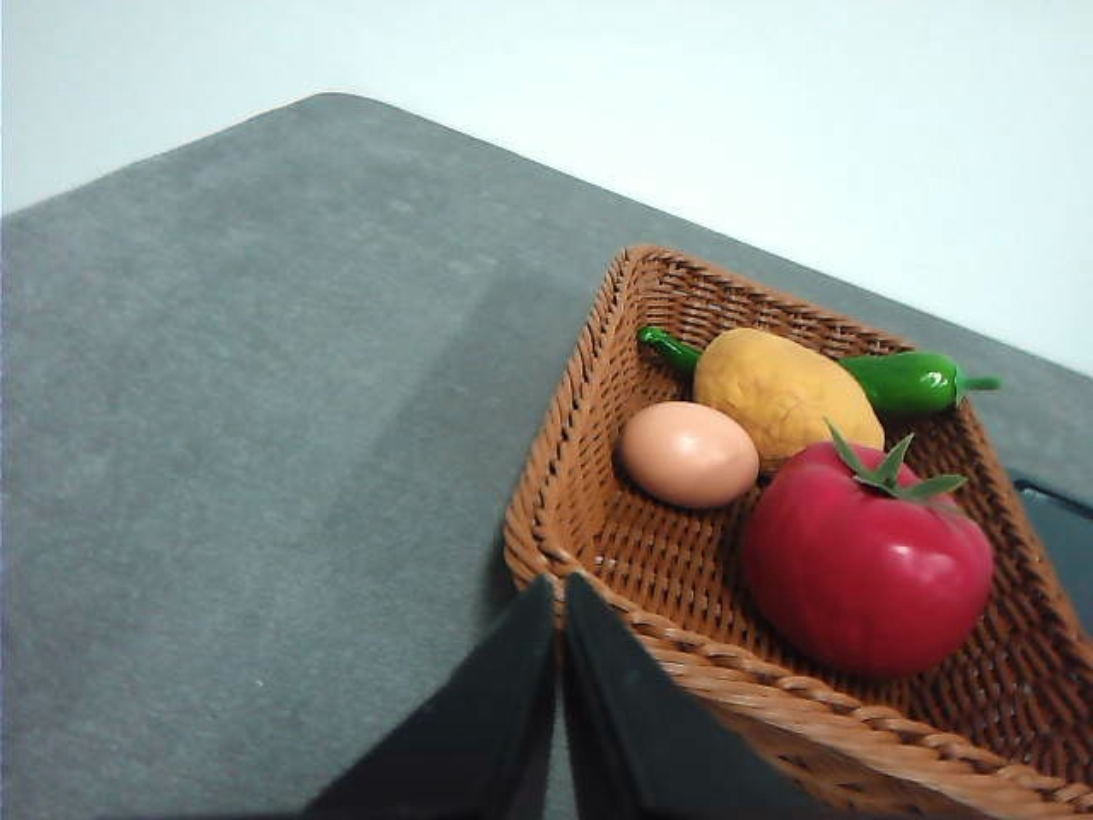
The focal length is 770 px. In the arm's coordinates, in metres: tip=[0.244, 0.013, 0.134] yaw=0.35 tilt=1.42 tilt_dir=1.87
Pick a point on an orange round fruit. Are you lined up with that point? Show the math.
Orange round fruit: at (786, 395)
Going straight down, the gripper lands: below the image
Error right in the image ~ 0.118 m
Error up in the image ~ 0.209 m
Image right, in the arm's axes = (cos(yaw), sin(yaw)) = (cos(0.35), sin(0.35)) = (0.939, 0.343)
Image up, in the arm's axes = (-sin(yaw), cos(yaw)) = (-0.343, 0.939)
Move = error right * image right + error up * image up = 0.118 * (0.939, 0.343) + 0.209 * (-0.343, 0.939) = (0.039, 0.237) m
New position = tip + move = (0.244, 0.013) + (0.039, 0.237) = (0.283, 0.250) m
Distance to move = sqrt(0.039**2 + 0.237**2) = 0.240 m
Lined up (within 0.02 m)? 0.240 >= 0.02, so no
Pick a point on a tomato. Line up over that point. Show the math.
Tomato: at (863, 562)
Going straight down, the gripper lands: below the image
Error right in the image ~ 0.115 m
Error up in the image ~ 0.099 m
Image right, in the arm's axes = (cos(yaw), sin(yaw)) = (cos(0.35), sin(0.35)) = (0.939, 0.343)
Image up, in the arm's axes = (-sin(yaw), cos(yaw)) = (-0.343, 0.939)
Move = error right * image right + error up * image up = 0.115 * (0.939, 0.343) + 0.099 * (-0.343, 0.939) = (0.074, 0.132) m
New position = tip + move = (0.244, 0.013) + (0.074, 0.132) = (0.318, 0.145) m
Distance to move = sqrt(0.074**2 + 0.132**2) = 0.151 m
Lined up already (within 0.02 m)? 0.151 >= 0.02, so no
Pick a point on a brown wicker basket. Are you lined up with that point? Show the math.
Brown wicker basket: at (590, 402)
Going straight down, the gripper lands: below the image
Error right in the image ~ 0.026 m
Error up in the image ~ 0.158 m
Image right, in the arm's axes = (cos(yaw), sin(yaw)) = (cos(0.35), sin(0.35)) = (0.939, 0.343)
Image up, in the arm's axes = (-sin(yaw), cos(yaw)) = (-0.343, 0.939)
Move = error right * image right + error up * image up = 0.026 * (0.939, 0.343) + 0.158 * (-0.343, 0.939) = (-0.030, 0.157) m
New position = tip + move = (0.244, 0.013) + (-0.030, 0.157) = (0.214, 0.170) m
Distance to move = sqrt((-0.030)**2 + 0.157**2) = 0.160 m
Lined up (within 0.02 m)? 0.160 >= 0.02, so no
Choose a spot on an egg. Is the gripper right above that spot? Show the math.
Egg: at (690, 451)
Going straight down, the gripper lands: below the image
Error right in the image ~ 0.075 m
Error up in the image ~ 0.173 m
Image right, in the arm's axes = (cos(yaw), sin(yaw)) = (cos(0.35), sin(0.35)) = (0.939, 0.343)
Image up, in the arm's axes = (-sin(yaw), cos(yaw)) = (-0.343, 0.939)
Move = error right * image right + error up * image up = 0.075 * (0.939, 0.343) + 0.173 * (-0.343, 0.939) = (0.011, 0.188) m
New position = tip + move = (0.244, 0.013) + (0.011, 0.188) = (0.255, 0.201) m
Distance to move = sqrt(0.011**2 + 0.188**2) = 0.188 m
Lined up (within 0.02 m)? 0.188 >= 0.02, so no
